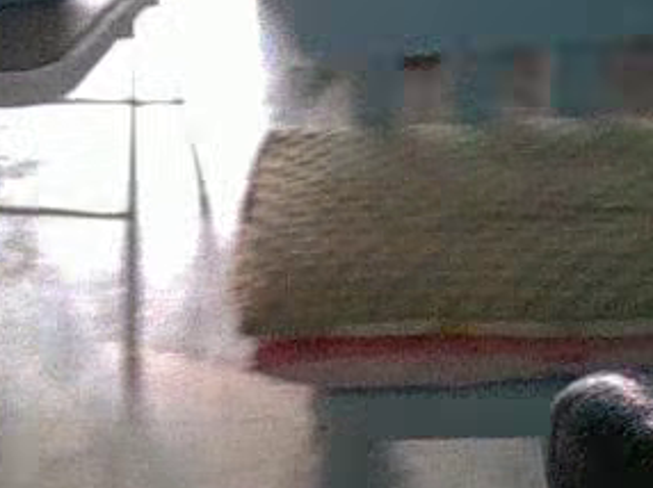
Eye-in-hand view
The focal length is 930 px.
<question>What's the distance from my viewpoint to pixel (x=539, y=288)? In mm, please.</question>
<answer>around 711 millimeters</answer>
<question>From the camera, how far is pixel (x=192, y=338)? In mm, please.</question>
<answer>around 1270 millimeters</answer>
<question>How much distance lies between pixel (x=126, y=238) and pixel (x=117, y=452), point to point? In mm, please.</question>
<answer>around 290 millimeters</answer>
<question>Which is the more distant of pixel (x=487, y=240) and pixel (x=126, y=238)?</question>
<answer>pixel (x=126, y=238)</answer>
